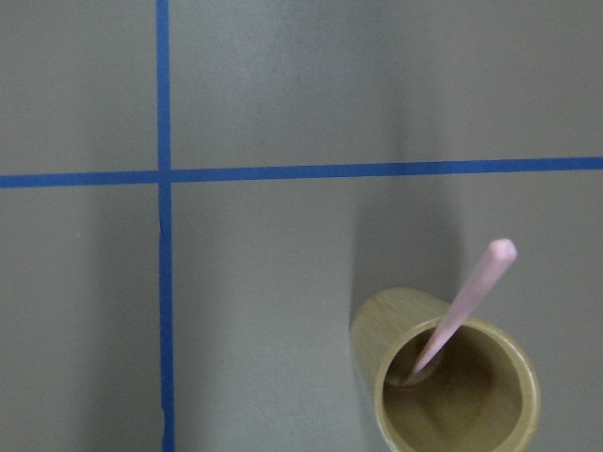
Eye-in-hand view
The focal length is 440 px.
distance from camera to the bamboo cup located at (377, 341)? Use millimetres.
Approximately 239 mm
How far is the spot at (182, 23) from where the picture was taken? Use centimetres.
Approximately 34.7 cm
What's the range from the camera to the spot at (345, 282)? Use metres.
Approximately 0.343 m
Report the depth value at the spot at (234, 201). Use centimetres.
Approximately 34.4 cm
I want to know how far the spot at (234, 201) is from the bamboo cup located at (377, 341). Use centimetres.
Approximately 16.4 cm
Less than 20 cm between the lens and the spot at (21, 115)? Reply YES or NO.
NO
